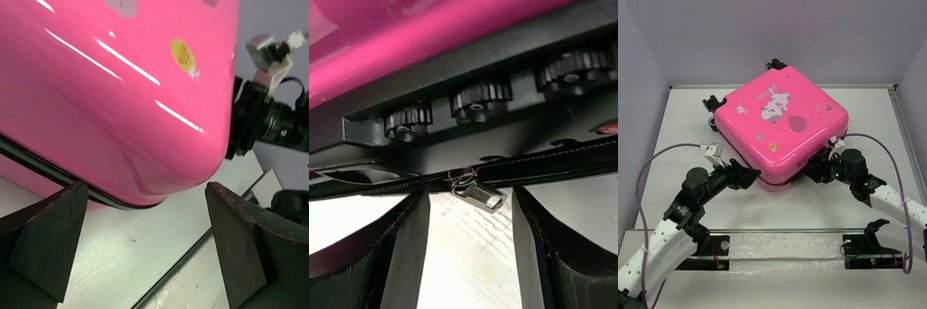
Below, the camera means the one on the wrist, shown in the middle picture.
What distance separates the black combination lock at (x=489, y=98) from the camera? Use cm. Just the number. Answer: 6.5
How far apart sideways are the gripper tips and the black combination lock at (x=489, y=98), and in what direction? Use cm. Answer: 0.7 to the right
